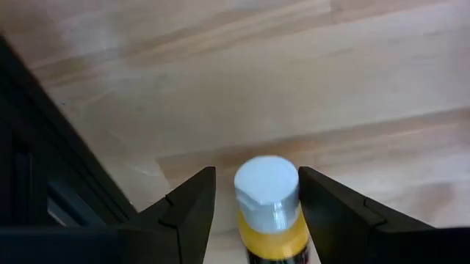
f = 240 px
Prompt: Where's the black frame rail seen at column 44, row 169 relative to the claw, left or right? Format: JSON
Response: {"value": "left"}

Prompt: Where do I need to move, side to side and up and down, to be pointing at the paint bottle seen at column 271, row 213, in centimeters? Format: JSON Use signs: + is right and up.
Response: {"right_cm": 0.3, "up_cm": -0.5}

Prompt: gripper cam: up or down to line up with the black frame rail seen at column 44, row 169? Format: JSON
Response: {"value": "up"}

